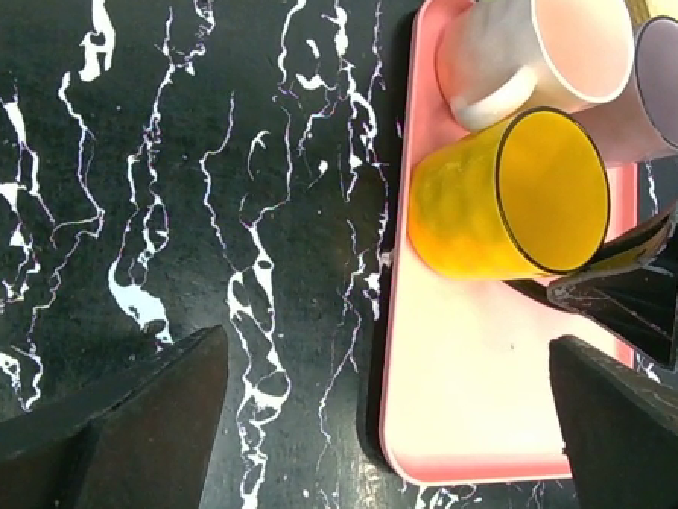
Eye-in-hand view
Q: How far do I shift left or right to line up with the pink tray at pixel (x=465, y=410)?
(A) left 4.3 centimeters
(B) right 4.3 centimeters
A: (B)
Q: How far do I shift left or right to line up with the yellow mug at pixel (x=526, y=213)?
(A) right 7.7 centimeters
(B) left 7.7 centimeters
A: (A)
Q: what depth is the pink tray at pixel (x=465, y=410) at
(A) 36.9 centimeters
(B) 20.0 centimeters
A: (A)
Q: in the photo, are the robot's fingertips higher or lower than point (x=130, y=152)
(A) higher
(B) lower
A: (B)
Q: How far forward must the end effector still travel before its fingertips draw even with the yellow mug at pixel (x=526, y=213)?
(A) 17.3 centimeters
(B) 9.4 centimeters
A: (A)
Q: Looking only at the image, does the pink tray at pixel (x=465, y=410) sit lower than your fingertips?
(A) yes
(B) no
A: (A)
